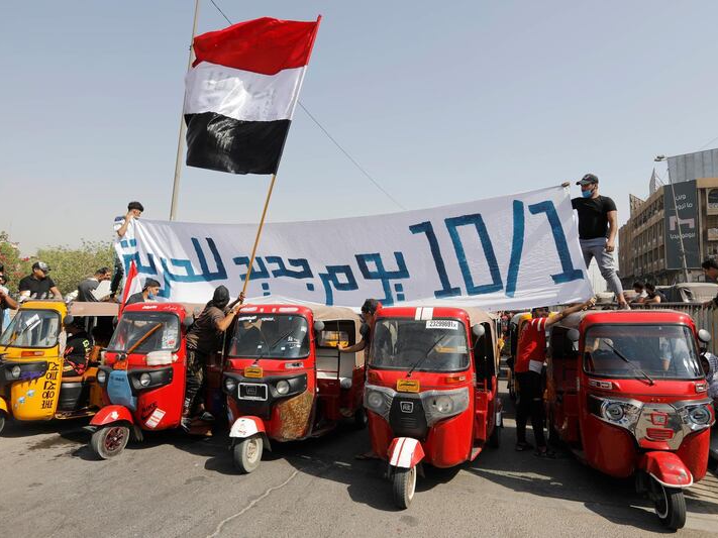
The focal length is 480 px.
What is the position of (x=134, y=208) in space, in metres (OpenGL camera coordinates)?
(-4.23, 1.14, -9.23)

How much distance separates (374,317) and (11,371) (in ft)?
17.7

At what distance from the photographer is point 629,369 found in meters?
5.15

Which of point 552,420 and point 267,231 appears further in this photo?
point 267,231

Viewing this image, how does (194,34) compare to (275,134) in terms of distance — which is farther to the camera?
(194,34)

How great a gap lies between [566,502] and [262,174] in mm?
6178

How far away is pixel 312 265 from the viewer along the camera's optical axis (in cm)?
806

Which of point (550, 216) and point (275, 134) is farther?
point (275, 134)

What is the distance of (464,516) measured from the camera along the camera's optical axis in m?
4.77

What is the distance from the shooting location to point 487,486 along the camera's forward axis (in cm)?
560

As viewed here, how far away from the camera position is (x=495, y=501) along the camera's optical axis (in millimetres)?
5144

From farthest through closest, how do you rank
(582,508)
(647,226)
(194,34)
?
1. (647,226)
2. (194,34)
3. (582,508)

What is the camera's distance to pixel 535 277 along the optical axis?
624 centimetres

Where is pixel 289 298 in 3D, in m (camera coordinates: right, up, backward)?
(-1.18, -0.50, -8.25)

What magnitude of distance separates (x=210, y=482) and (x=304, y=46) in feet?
21.3

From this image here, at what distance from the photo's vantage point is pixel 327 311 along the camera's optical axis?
771cm

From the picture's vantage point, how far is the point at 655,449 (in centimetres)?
476

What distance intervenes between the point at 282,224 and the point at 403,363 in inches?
148

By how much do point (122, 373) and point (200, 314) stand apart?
1.50 metres

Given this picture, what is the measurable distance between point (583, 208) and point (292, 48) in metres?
5.23

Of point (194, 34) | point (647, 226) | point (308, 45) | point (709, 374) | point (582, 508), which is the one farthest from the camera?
point (647, 226)

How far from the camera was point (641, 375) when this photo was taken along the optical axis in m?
5.05

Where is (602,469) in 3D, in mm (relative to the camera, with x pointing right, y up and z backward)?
(2586, -2136, -5094)
